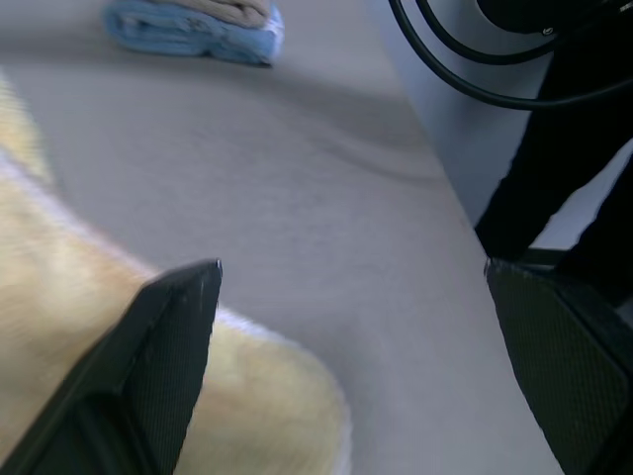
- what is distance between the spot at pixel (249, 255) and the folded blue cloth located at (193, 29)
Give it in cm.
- 26.3cm
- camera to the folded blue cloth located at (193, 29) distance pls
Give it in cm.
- 35.1cm
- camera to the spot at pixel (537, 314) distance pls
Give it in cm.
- 8.0cm
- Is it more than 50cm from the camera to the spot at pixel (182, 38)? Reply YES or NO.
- NO
